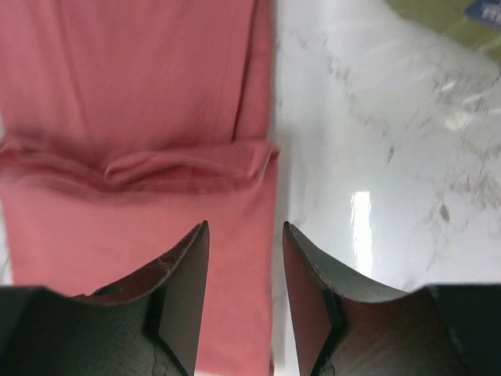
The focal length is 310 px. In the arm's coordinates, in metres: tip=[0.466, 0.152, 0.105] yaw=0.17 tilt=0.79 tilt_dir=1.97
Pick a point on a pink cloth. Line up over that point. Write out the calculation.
Pink cloth: pixel (135, 102)
Spot straight below the gripper: (268, 208)
Error right in the picture: about -0.108 m
Error up in the picture: about 0.080 m
Picture right, in the arm's axes = (cos(yaw), sin(yaw)) = (cos(0.17), sin(0.17)) = (0.986, 0.169)
Picture up, in the arm's axes = (-sin(yaw), cos(yaw)) = (-0.169, 0.986)
Move = error right * picture right + error up * picture up = -0.108 * (0.986, 0.169) + 0.080 * (-0.169, 0.986) = (-0.120, 0.061) m
Target = tip + move = (0.466, 0.152) + (-0.120, 0.061) = (0.346, 0.213) m
Length of the move = sqrt((-0.120)^2 + 0.061^2) = 0.135 m
Already lined up (within 0.02 m)? 0.135 >= 0.02, so no
